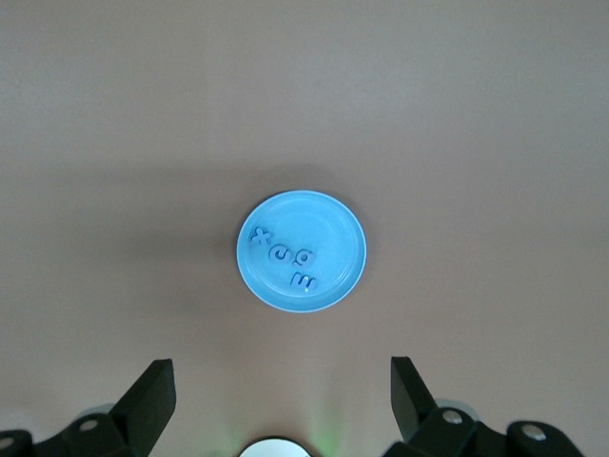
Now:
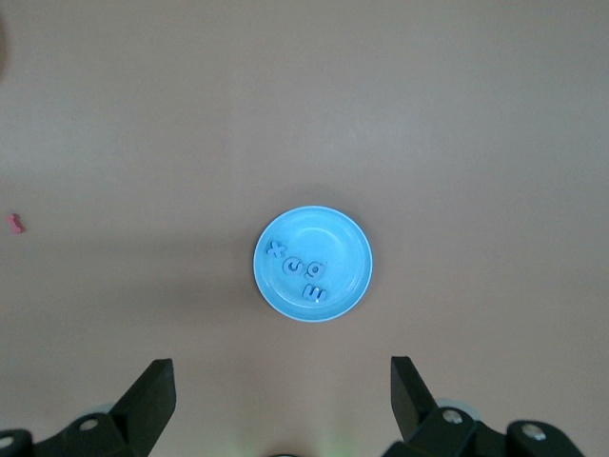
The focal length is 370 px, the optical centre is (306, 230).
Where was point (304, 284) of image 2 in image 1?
[292, 272]
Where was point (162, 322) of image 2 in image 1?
[140, 313]
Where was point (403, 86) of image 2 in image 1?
[407, 49]
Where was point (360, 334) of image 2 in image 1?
[351, 323]
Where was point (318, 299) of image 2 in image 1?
[307, 288]
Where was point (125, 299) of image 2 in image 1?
[98, 290]
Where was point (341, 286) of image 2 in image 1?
[332, 274]
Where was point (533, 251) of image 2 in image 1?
[538, 237]
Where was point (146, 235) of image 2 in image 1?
[115, 222]
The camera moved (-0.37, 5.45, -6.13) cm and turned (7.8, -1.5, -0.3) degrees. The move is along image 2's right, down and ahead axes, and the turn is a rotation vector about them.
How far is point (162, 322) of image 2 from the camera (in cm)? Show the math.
In image 1: (140, 313)
Lens distortion: small
Without the rotation = (140, 313) rotated by (-7.8, 1.5, 0.3) degrees = (144, 366)
Disparity in y = 366 - 322 = 44 px
Pixels from centre = 366 - 230 = 136 px
Depth = (focal length * move down - pixels from centre * move ahead) / disparity = (370 * 5.45 - 136 * (-6.13)) / 44 = (2016.5 - (-833.68)) / 44 = 2850.18 / 44 = 64.8 cm
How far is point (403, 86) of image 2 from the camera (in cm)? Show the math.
In image 1: (407, 49)
Lens distortion: small
Without the rotation = (407, 49) rotated by (-7.8, 1.5, 0.3) degrees = (412, 107)
Disparity in y = 107 - 86 = 21 px
Pixels from centre = 107 - 230 = -123 px
Depth = (focal length * move down - pixels from centre * move ahead) / disparity = (370 * 5.45 - (-123) * (-6.13)) / 21 = (2016.5 - 753.99) / 21 = 1262.51 / 21 = 60.1 cm
